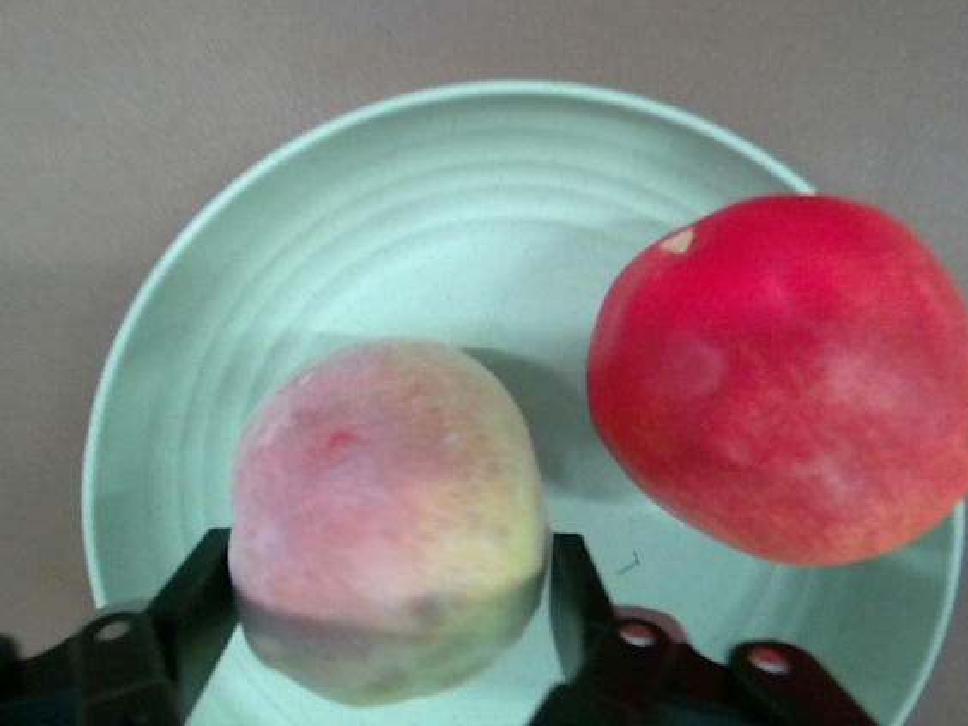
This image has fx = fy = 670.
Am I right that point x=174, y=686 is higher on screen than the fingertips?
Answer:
No.
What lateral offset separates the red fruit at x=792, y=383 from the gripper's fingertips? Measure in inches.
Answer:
Right 2.8 inches.
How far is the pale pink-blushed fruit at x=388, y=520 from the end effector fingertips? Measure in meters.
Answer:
0.053 meters.
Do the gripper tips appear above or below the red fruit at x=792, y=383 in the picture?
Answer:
Below.
